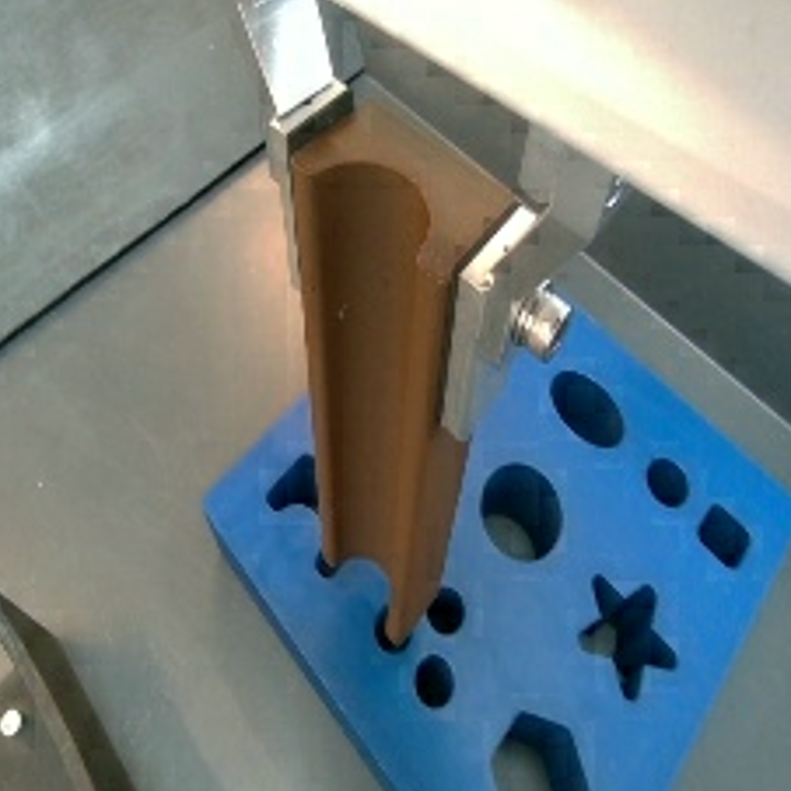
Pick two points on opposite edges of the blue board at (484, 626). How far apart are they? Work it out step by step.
Physical span ≈ 23.7 cm
Opposite edges: (345, 724), (738, 449)
Apparent span = √((738 - 345)² + (724 - 449)²) = 480 px
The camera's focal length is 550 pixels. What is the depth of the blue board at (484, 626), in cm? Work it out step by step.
Distance from the camera = focal length · physical span / apparent span = 550 · 23.7 / 480 = 27.2 cm
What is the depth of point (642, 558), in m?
0.272
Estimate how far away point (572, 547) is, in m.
0.274
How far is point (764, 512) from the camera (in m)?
0.281
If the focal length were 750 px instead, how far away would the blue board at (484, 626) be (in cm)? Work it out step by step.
Distance from the camera = focal length · physical span / apparent span = 750 · 23.7 / 480 = 37.0 cm
